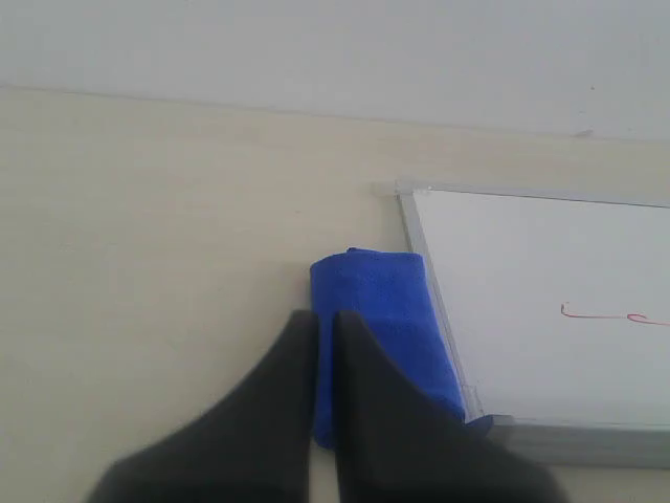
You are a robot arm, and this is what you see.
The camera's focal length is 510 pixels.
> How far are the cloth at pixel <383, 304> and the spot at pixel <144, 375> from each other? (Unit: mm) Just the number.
168
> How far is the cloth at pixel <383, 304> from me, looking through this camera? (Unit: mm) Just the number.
361
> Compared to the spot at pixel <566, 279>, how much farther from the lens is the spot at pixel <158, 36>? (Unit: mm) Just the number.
184
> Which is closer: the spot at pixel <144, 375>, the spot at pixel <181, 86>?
spot at pixel <144, 375>
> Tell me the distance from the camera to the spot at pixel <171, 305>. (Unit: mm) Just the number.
402
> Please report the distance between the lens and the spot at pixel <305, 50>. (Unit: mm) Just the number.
654
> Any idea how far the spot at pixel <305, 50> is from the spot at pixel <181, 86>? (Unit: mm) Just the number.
172
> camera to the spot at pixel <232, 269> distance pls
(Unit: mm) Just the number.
440
